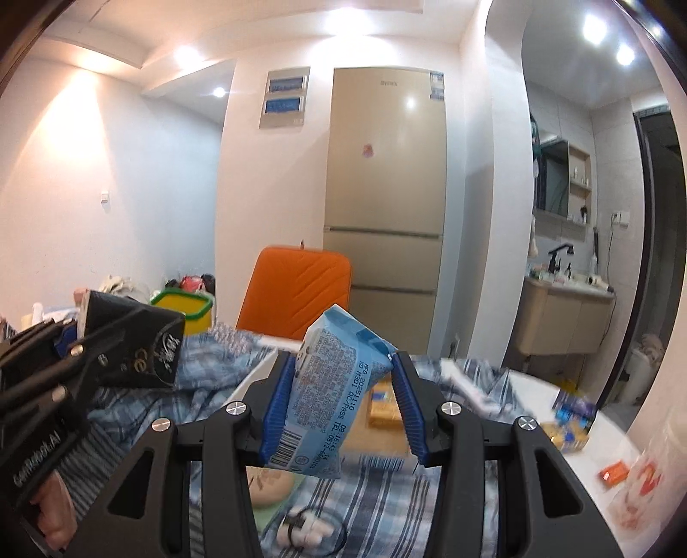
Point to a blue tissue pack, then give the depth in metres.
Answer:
(332, 395), 0.098 metres

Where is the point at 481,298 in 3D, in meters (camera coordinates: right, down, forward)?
(0.675, 0.046, 1.170)

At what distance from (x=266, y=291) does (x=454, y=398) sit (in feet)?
2.053

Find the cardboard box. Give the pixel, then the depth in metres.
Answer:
[378,438], 0.307 metres

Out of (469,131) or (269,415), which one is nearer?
(269,415)

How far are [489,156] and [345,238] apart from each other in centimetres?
84.7

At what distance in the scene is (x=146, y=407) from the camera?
0.863 ft

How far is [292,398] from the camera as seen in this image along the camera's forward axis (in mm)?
96

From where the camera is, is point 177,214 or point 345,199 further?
point 177,214

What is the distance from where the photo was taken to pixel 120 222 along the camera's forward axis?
1.890m

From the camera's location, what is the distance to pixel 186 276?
2.814 m

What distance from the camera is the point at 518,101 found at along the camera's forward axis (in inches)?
34.31

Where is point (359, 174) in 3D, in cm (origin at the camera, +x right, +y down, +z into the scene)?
(6.7, -49.0, 104.3)

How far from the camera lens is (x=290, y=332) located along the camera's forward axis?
0.766 m

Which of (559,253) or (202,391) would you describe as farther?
(559,253)

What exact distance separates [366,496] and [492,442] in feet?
0.769

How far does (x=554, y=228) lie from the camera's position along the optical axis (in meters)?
1.374

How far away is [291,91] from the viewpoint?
141.3 centimetres

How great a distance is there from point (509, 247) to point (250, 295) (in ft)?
3.808
